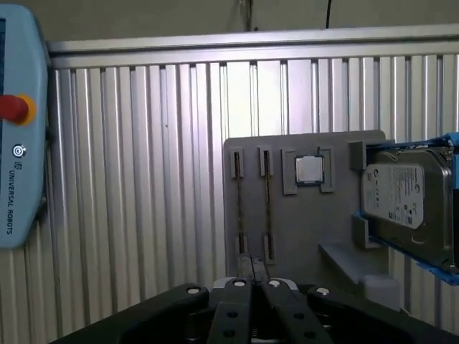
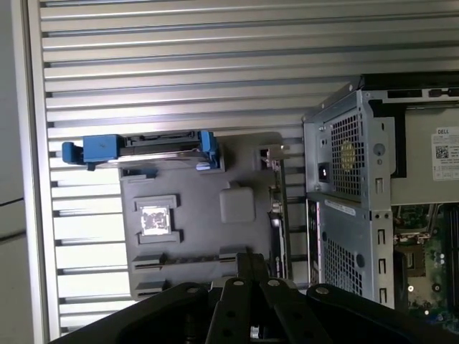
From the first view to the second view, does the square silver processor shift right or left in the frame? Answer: left
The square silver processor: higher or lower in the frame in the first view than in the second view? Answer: higher
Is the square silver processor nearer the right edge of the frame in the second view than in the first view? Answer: no
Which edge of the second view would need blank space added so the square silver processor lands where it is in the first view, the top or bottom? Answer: bottom
